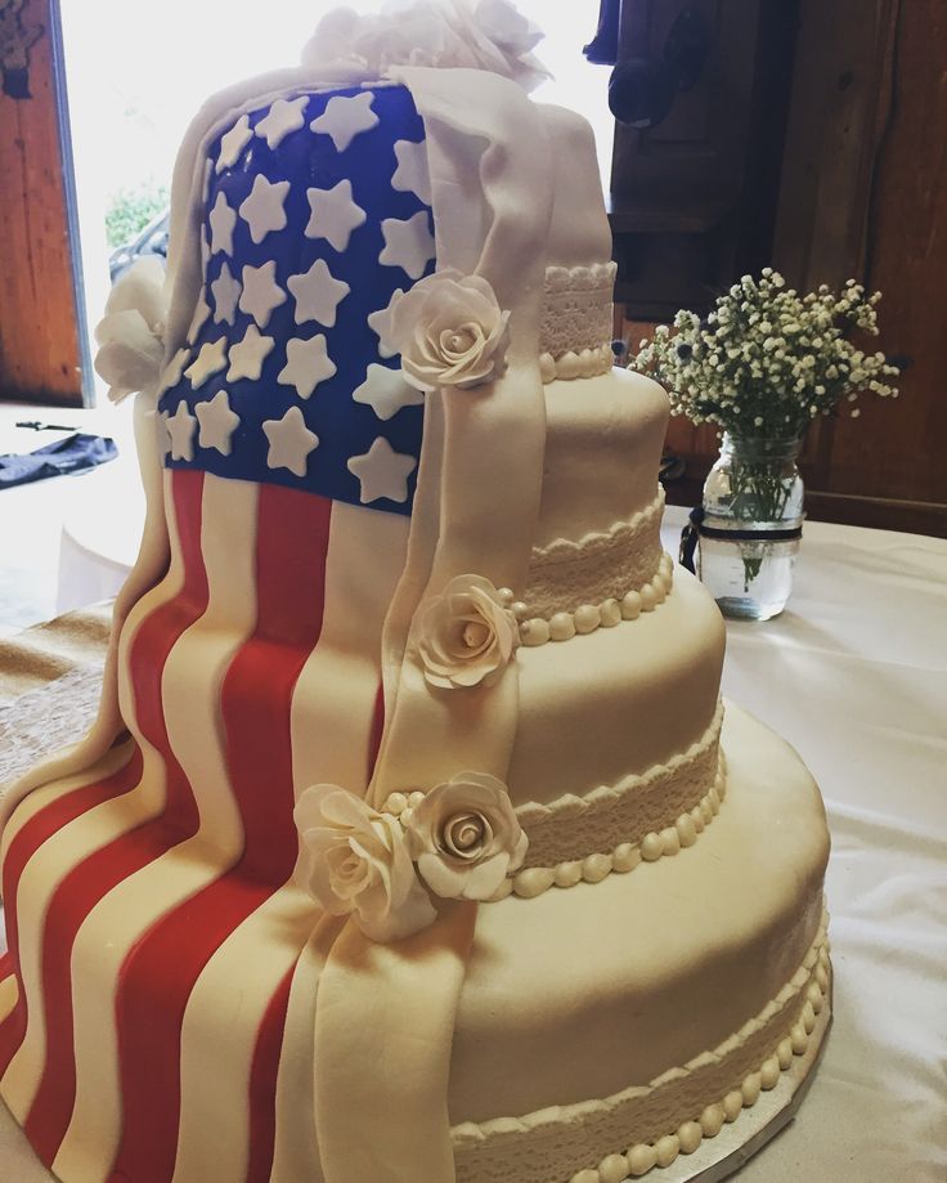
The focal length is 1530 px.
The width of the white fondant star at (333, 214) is 3 centimetres.
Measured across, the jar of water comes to 10 centimetres.
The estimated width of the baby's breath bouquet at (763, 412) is 25 centimetres.
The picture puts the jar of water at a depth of 147 centimetres.
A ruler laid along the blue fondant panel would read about 21 centimetres.
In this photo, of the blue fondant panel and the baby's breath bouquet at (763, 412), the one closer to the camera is the blue fondant panel.
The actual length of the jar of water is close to 18 centimetres.
